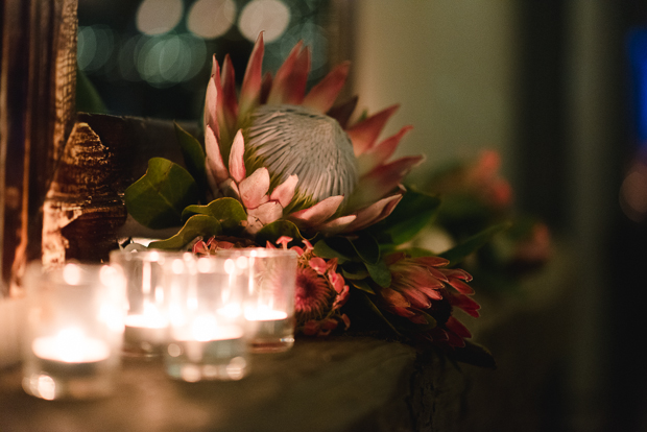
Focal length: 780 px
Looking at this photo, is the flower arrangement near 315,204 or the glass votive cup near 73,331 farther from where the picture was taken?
flower arrangement
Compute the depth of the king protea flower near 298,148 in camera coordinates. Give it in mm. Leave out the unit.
536
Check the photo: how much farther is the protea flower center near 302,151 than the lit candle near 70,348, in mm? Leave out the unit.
124
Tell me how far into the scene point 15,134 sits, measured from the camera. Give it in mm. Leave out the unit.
516
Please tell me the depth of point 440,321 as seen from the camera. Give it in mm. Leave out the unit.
515
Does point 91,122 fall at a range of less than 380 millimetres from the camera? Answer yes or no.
no
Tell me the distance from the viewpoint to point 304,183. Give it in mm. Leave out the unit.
530
